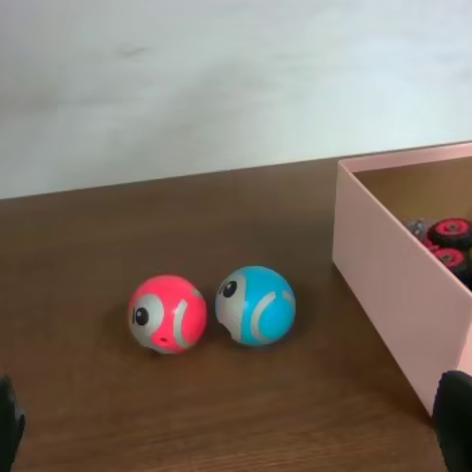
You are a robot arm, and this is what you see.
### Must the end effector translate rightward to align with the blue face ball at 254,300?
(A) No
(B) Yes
(B)

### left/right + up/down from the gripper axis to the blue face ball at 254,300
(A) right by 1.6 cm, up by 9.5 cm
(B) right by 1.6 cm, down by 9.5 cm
(B)

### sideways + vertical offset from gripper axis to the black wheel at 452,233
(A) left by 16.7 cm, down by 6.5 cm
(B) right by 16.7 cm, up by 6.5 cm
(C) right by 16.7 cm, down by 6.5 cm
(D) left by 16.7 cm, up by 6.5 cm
(C)

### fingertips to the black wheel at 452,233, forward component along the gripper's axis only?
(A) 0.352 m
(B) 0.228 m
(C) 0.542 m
(B)

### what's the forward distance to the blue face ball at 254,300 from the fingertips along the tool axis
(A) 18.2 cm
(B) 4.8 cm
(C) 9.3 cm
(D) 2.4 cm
(A)

